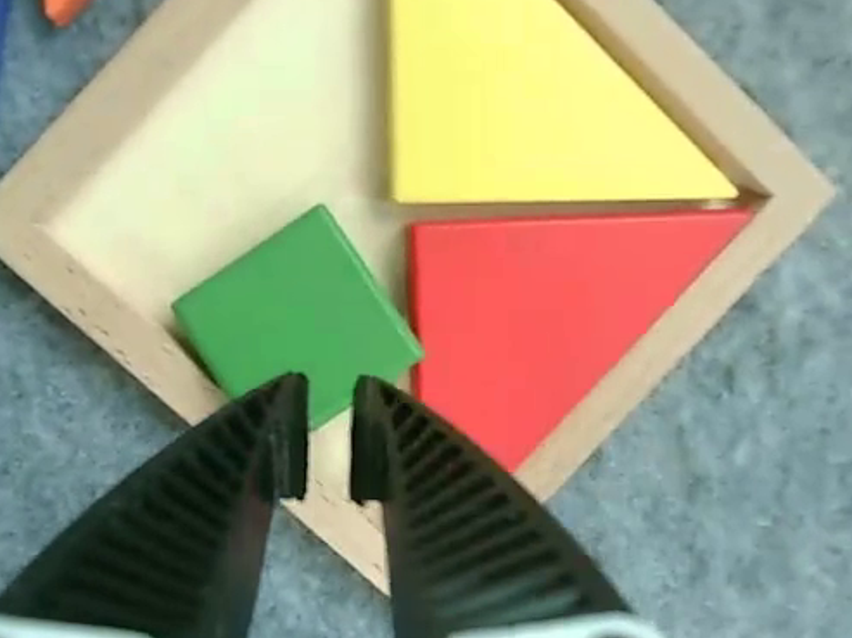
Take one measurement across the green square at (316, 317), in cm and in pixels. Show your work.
Physical size: about 3.6 cm
Opposite edges: (218, 384), (374, 279)
Size in pixels = sqrt((374 - 218)^2 + (384 - 279)^2) = 188 px
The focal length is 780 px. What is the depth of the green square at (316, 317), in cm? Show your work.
Distance from the camera = focal length * physical size / size in pixels = 780 * 3.6 / 188 = 14.9 cm
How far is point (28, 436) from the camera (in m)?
0.158
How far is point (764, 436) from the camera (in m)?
0.167
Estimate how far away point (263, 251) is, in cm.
14.7
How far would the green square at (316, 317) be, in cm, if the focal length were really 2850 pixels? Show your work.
Distance from the camera = focal length * physical size / size in pixels = 2850 * 3.6 / 188 = 54.6 cm
